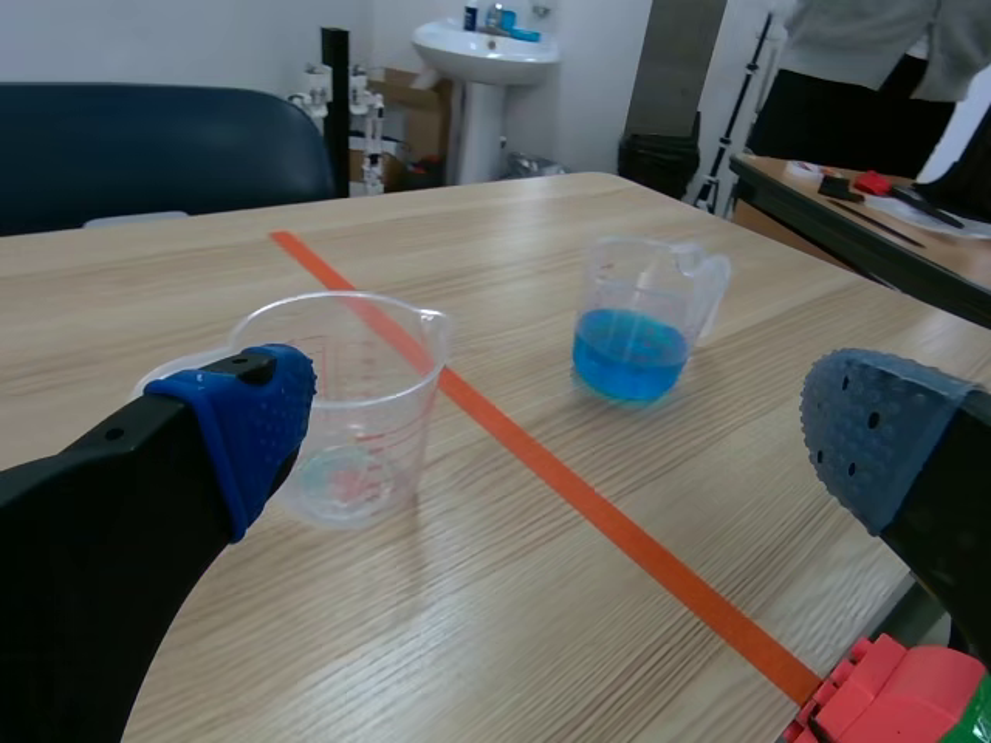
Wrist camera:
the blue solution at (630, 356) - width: 72 mm.
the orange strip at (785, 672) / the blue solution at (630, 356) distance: 195 mm.
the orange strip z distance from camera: 258 mm.
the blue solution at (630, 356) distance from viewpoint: 388 mm.
